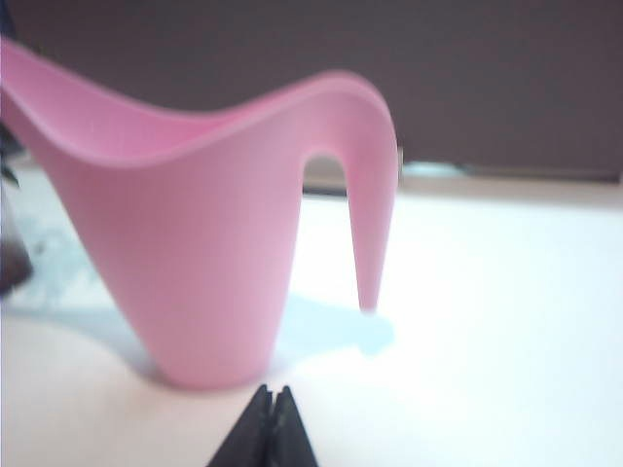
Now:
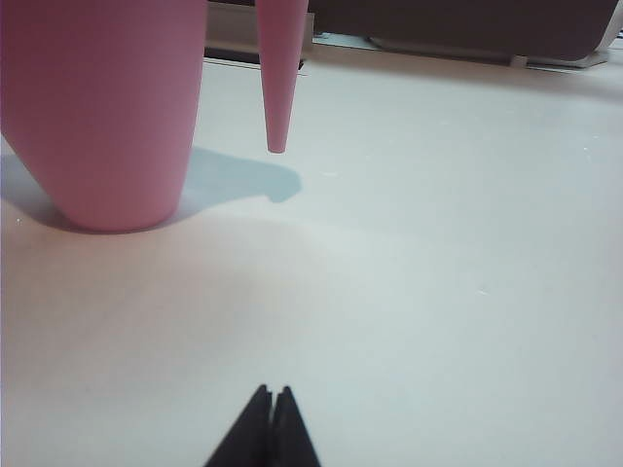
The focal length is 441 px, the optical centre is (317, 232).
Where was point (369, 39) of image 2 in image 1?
[460, 164]
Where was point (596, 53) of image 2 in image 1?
out of view
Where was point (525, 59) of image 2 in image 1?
out of view
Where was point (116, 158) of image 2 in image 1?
[211, 324]
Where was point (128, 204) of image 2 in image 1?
[219, 365]
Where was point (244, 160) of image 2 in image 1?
[335, 305]
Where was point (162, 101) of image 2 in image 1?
[255, 271]
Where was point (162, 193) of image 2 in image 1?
[252, 352]
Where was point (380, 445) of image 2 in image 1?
out of view
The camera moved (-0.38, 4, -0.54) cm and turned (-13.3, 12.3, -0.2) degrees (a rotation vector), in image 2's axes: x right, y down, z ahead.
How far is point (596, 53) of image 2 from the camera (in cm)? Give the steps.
In image 1: out of view, so can't triangulate
Depth ≈ 73.9 cm
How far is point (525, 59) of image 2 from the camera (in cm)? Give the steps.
In image 1: out of view, so can't triangulate
Depth ≈ 71.5 cm
